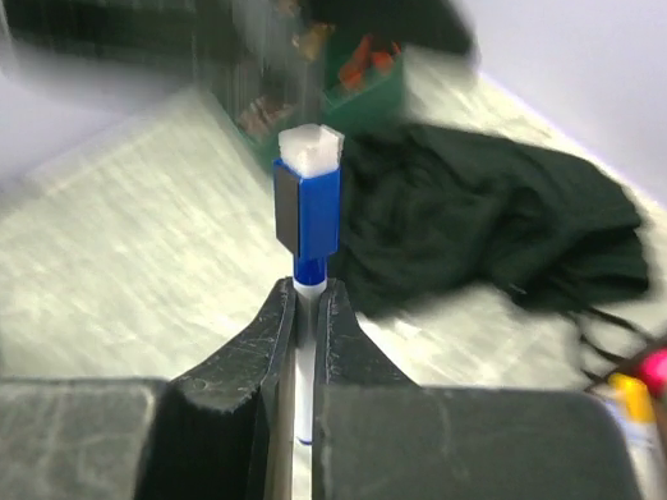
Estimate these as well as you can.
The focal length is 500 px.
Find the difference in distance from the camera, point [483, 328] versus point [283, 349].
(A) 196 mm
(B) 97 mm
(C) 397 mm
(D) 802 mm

(C) 397 mm

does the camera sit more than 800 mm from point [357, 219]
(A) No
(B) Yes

(A) No

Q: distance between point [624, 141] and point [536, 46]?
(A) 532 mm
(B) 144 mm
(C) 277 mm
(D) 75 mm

(B) 144 mm

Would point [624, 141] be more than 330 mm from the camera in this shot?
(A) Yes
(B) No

(A) Yes

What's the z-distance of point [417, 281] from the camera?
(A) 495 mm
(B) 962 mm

(A) 495 mm

